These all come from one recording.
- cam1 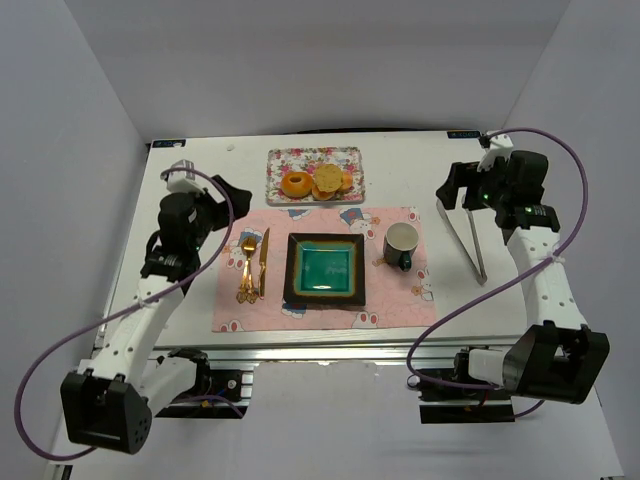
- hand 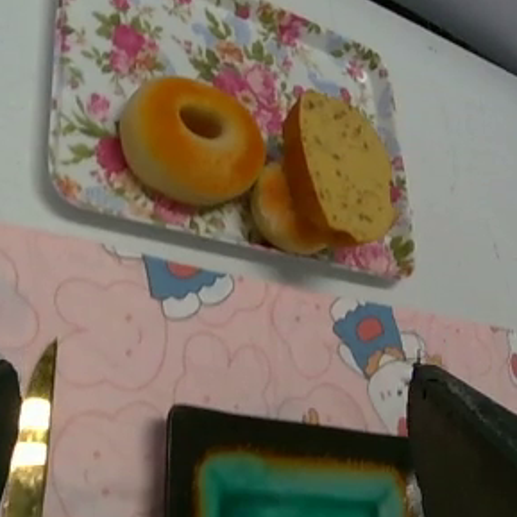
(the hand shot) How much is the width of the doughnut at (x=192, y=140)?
Approximately 9.5 cm.
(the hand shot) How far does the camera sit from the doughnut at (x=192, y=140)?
Approximately 42.4 cm.
